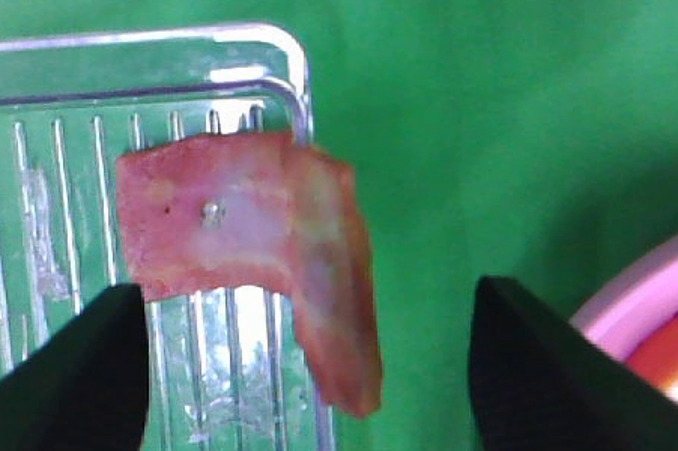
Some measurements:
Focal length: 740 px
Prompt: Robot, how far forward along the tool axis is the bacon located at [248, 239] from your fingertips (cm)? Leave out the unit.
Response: 7.9

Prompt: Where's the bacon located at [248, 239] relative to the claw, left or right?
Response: left

